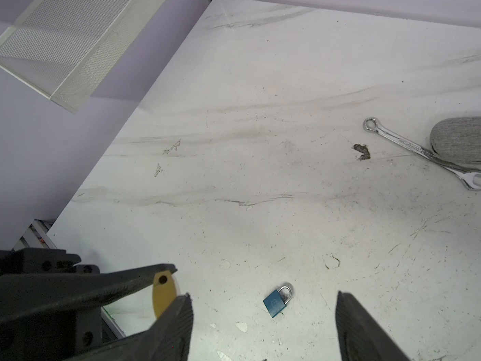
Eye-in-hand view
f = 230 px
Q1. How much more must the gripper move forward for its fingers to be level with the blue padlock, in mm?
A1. 150 mm

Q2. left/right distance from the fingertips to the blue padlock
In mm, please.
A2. Right by 23 mm

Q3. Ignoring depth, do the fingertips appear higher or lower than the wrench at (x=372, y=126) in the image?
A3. Lower

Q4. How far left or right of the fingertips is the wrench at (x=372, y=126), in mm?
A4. Right by 189 mm

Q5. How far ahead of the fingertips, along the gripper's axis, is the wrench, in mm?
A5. 309 mm

